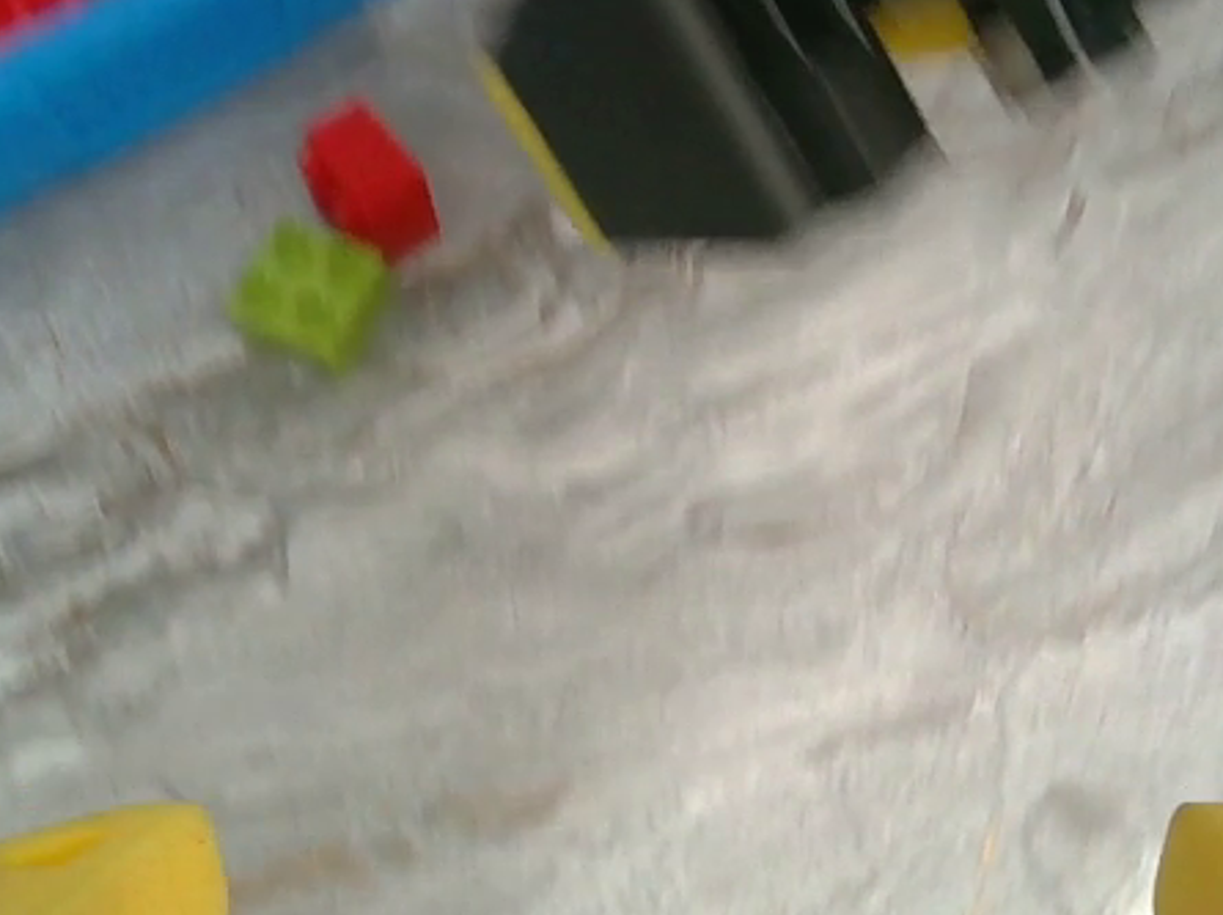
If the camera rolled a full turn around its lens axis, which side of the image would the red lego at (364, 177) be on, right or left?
left

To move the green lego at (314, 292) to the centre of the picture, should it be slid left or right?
right

